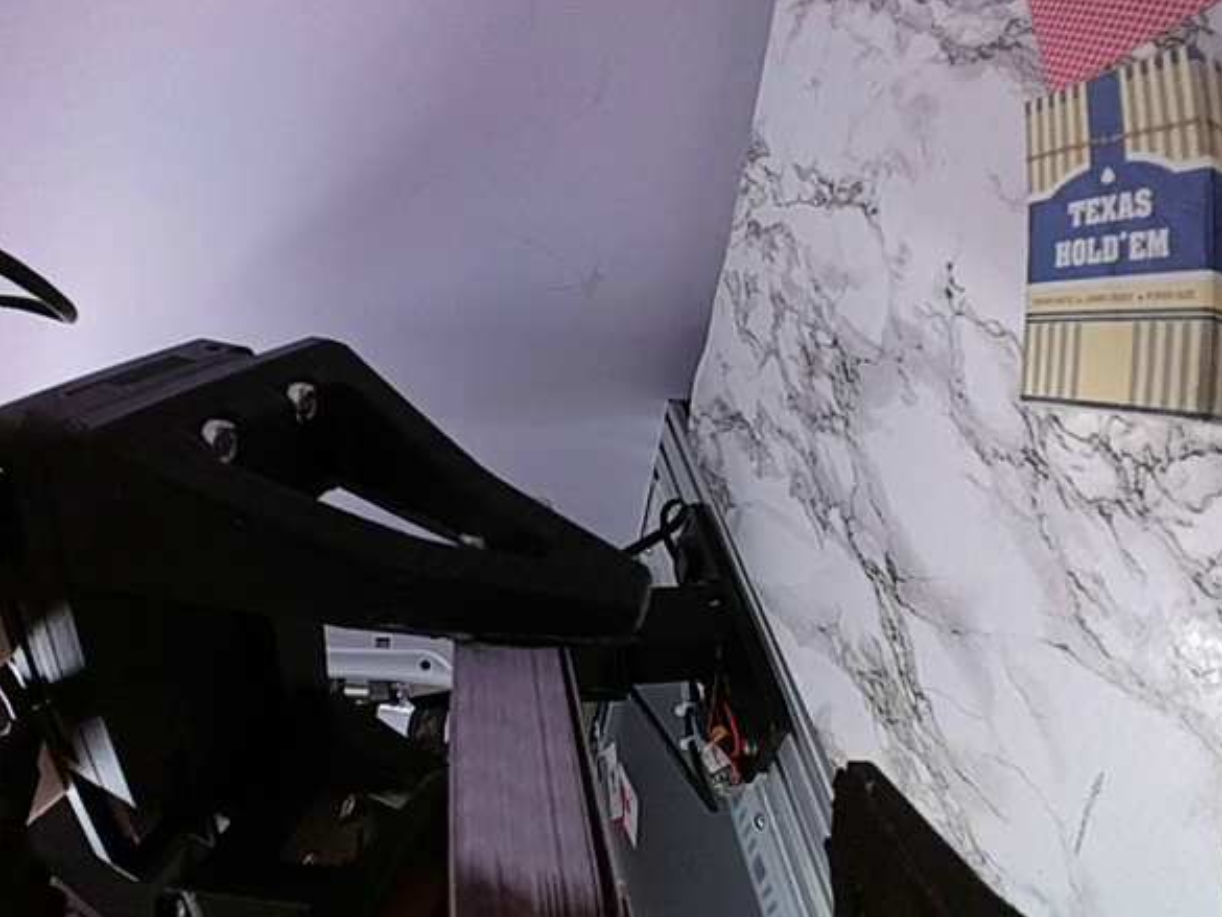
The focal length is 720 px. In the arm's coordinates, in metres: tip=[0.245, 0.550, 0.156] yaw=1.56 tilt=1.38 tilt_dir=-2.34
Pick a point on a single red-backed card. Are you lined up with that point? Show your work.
Single red-backed card: pixel (1122, 1)
Going straight down, the gripper lands at: (1219, 695)
Error right in the image ≈ 0.032 m (measured parallel to the ground, though from here the point appears left of the landing spot)
Error up in the image ≈ 0.189 m
Image right, in the arm's axes = (cos(yaw), sin(yaw)) = (cos(1.56), sin(1.56)) = (0.011, 1.000)
Image up, in the arm's axes = (-sin(yaw), cos(yaw)) = (-1.000, 0.011)
Move = error right × image right + error up × image up = 0.032 × (0.011, 1.000) + 0.189 × (-1.000, 0.011) = (-0.189, 0.034) m
Goal = tip + move = (0.245, 0.550) + (-0.189, 0.034) = (0.056, 0.584) m
Distance to move = √((-0.189)² + 0.034²) = 0.192 m
Lined up (within 0.02 m)? 0.192 ≥ 0.02, so no
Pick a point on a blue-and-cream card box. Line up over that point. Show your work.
Blue-and-cream card box: pixel (1137, 230)
Going straight down, the gripper lands at: (1219, 695)
Error right in the image ≈ 0.014 m (measured parallel to the ground, though from here the point appears left of the landing spot)
Error up in the image ≈ 0.111 m
Image right, in the arm's axes = (cos(yaw), sin(yaw)) = (cos(1.56), sin(1.56)) = (0.011, 1.000)
Image up, in the arm's axes = (-sin(yaw), cos(yaw)) = (-1.000, 0.011)
Move = error right × image right + error up × image up = 0.014 × (0.011, 1.000) + 0.111 × (-1.000, 0.011) = (-0.111, 0.015) m
Goal = tip + move = (0.245, 0.550) + (-0.111, 0.015) = (0.134, 0.565) m
Distance to move = √((-0.111)² + 0.015²) = 0.112 m
Lined up to begin with (within 0.02 m)? 0.112 ≥ 0.02, so no
